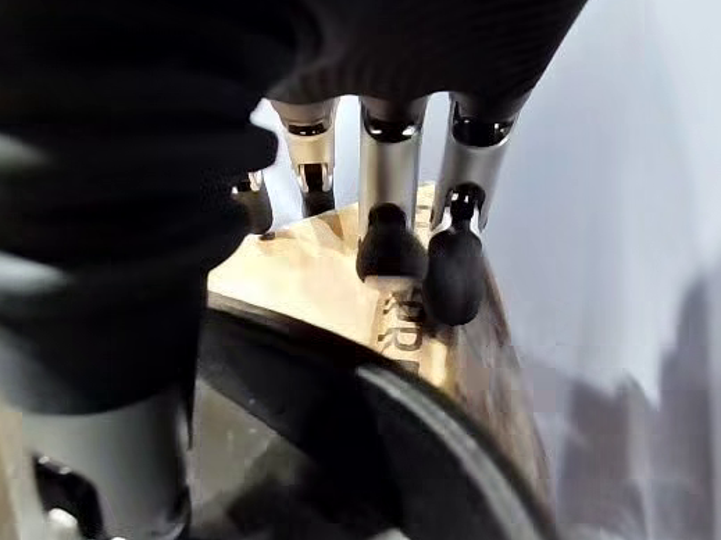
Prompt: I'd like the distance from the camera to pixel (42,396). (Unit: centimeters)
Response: 5.9

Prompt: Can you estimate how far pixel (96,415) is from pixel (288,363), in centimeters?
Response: 4.3

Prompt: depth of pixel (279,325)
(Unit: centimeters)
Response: 10.2

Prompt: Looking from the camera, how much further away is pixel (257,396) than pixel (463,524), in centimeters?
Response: 3.6

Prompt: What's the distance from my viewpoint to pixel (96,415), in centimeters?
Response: 6.2

